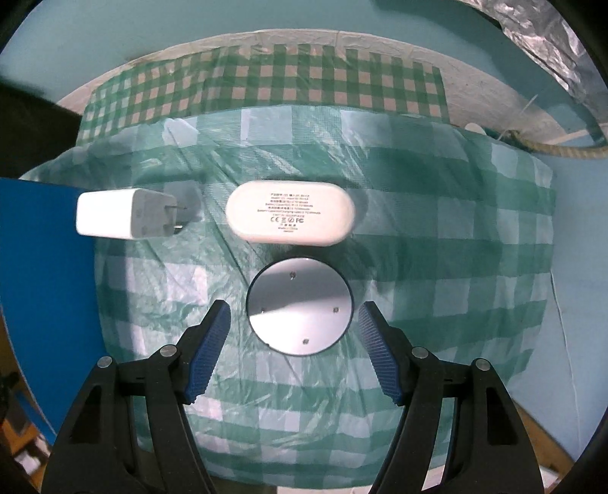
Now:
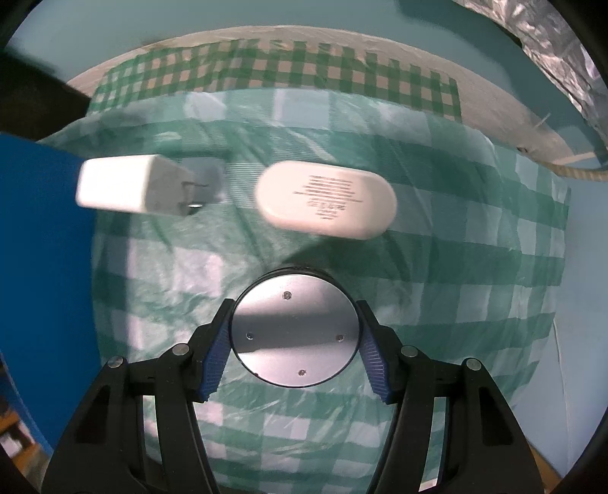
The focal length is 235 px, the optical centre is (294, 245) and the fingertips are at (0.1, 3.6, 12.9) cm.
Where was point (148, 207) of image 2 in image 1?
[136, 233]
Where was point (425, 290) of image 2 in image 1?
[396, 288]
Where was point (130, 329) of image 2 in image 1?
[134, 337]
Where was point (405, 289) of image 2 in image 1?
[376, 288]
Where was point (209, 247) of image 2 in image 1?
[195, 261]
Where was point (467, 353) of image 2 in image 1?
[450, 345]
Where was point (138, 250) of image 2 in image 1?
[134, 268]
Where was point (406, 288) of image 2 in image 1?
[377, 287]
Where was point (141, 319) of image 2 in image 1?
[143, 328]
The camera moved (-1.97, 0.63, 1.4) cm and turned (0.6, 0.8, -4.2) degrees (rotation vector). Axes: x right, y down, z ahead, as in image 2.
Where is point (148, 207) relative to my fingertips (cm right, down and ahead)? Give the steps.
Match in image 1: (136, 233)
Lens distortion: too large to triangulate
Depth by eye ≈ 9.5 cm
Right of the camera ≈ -6.9 cm
Down from the camera ≈ -1.8 cm
Offset = (right, down, depth) - fingertips = (-6.9, -1.8, 9.5) - (0.1, 3.6, 12.9) = (-7.0, -5.4, -3.4) cm
Is that point where the fingertips would close? no
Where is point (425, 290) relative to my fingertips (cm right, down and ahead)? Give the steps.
Match in image 1: (396, 288)
Lens distortion: too large to triangulate
Depth by eye ≈ 13.5 cm
Right of the camera ≈ 8.6 cm
Down from the camera ≈ 3.0 cm
Offset = (right, down, depth) - fingertips = (8.6, 3.0, 13.5) - (0.1, 3.6, 12.9) = (8.5, -0.6, 0.6) cm
Is that point where the fingertips would close? no
